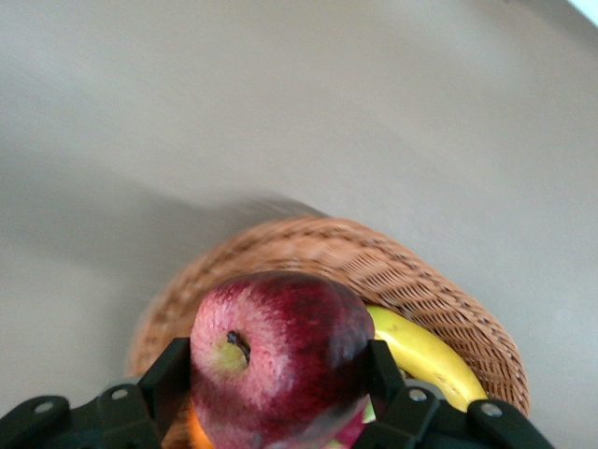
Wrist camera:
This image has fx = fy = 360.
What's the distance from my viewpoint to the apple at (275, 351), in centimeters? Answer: 11.5 cm
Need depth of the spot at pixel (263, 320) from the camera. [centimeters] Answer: 12.1 cm
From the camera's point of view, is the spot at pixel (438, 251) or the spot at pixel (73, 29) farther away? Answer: The spot at pixel (438, 251)
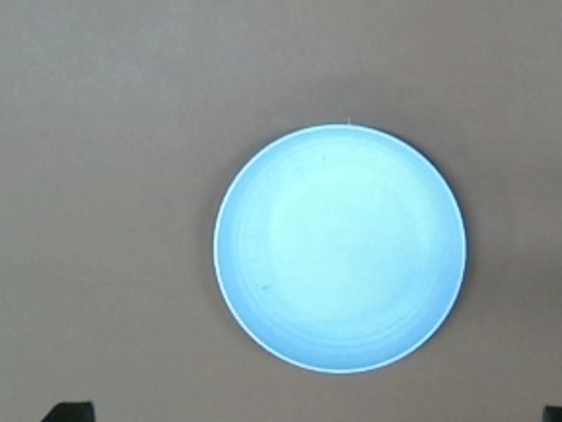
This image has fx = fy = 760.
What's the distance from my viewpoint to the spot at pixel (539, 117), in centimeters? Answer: 58.2 cm
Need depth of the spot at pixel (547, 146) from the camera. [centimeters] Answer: 58.4 cm
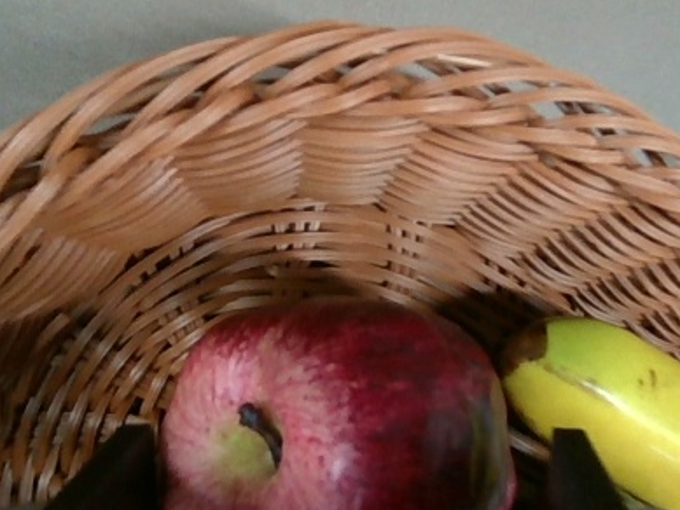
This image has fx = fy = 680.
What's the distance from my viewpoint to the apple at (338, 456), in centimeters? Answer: 12.2 cm
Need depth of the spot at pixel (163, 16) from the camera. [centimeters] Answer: 17.1 cm
